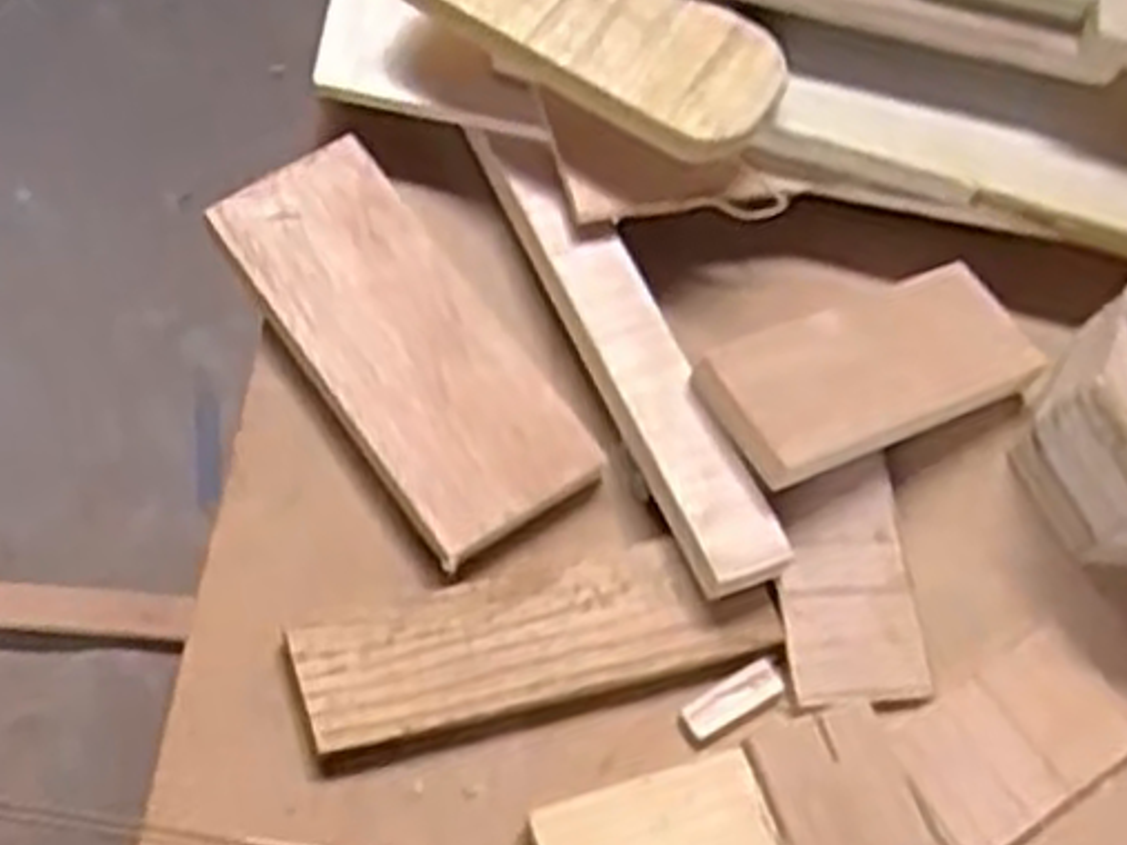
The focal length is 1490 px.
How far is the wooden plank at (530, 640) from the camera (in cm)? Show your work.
Edge pixels: (297, 706), (766, 593)
Real size ~ 19.2 cm
Size in pixels = sqrt((766 - 297)**2 + (706 - 593)**2) = 482 px
Depth = focal length * real size / size in pixels = 1490 * 19.2 / 482 = 59.4 cm
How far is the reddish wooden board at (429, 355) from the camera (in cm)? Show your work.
Edge pixels: (279, 168), (533, 523)
Real size ~ 19.1 cm
Size in pixels = sqrt((533 - 279)**2 + (523 - 168)**2) = 437 px
Depth = focal length * real size / size in pixels = 1490 * 19.1 / 437 = 65.1 cm
